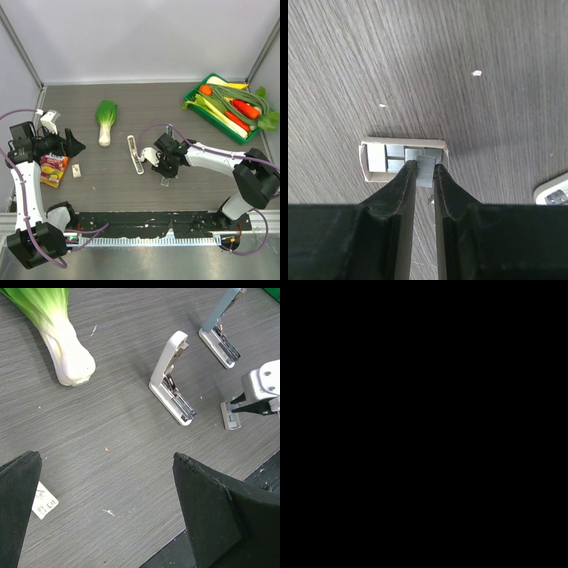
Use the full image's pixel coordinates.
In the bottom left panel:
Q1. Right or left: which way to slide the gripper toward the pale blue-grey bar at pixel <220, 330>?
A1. Easy: right.

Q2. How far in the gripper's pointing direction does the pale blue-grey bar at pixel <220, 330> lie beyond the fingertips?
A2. 0.351 meters along the approach axis.

